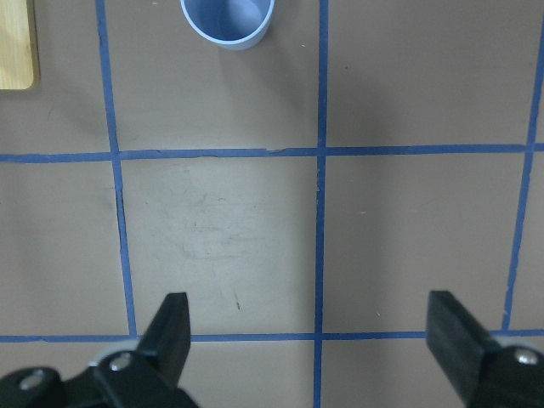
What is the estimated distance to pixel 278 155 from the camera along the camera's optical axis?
463 millimetres

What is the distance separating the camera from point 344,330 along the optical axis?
1.684 feet

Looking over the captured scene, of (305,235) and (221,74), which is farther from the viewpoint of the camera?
(305,235)

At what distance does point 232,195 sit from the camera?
47.4cm

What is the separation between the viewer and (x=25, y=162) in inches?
18.40

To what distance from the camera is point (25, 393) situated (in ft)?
0.288

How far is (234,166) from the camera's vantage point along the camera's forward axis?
0.466 m

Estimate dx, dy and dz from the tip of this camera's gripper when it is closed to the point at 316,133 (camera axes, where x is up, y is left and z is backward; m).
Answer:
(0.119, -0.032, -0.298)

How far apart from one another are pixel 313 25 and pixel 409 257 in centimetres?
29.3

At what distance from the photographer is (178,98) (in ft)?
1.476

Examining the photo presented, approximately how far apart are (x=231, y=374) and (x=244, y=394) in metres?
0.035

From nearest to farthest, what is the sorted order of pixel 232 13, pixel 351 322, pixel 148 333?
1. pixel 148 333
2. pixel 232 13
3. pixel 351 322

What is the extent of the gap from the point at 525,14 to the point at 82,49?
484 millimetres

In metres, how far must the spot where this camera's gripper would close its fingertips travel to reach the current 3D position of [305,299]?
0.356

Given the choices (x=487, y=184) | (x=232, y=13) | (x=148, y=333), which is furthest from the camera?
(x=487, y=184)

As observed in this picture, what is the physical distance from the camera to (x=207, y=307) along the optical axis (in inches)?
19.97

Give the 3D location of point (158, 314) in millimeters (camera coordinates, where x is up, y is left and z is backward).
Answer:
(-35, 38, -126)

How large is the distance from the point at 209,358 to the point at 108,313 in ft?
0.469

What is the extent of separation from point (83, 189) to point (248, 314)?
253 millimetres

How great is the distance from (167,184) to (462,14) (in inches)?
14.91

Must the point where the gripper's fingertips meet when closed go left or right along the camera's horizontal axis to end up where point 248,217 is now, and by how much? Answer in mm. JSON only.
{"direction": "left", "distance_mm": 48}

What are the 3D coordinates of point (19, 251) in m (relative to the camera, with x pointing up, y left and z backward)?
(-0.060, 0.321, -0.492)

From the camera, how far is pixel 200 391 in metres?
0.536

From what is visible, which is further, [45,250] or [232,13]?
[45,250]

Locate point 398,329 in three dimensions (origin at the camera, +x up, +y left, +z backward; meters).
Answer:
(-0.163, -0.154, -0.512)

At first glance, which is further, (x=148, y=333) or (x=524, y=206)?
(x=524, y=206)

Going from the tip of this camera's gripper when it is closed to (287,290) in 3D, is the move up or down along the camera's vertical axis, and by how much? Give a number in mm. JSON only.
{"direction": "down", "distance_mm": 72}
